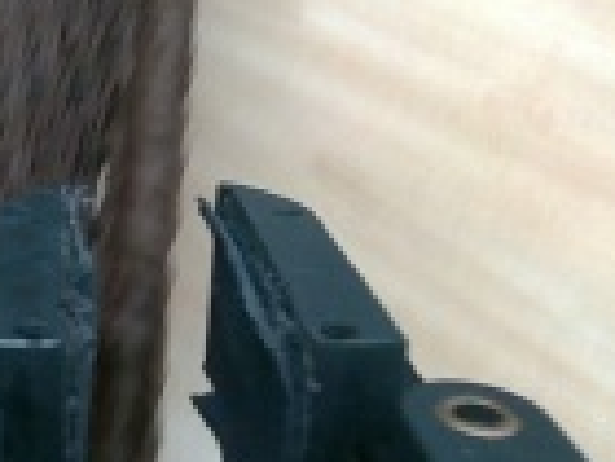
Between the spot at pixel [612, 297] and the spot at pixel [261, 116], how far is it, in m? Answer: 0.107
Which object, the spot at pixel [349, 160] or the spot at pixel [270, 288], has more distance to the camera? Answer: spot at pixel [349, 160]
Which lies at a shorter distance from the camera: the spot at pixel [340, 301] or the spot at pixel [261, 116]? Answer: spot at pixel [340, 301]
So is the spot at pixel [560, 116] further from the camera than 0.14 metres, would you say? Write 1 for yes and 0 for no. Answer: 1
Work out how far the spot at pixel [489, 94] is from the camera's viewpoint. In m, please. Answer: 0.318
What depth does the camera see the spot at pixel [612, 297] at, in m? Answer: 0.282
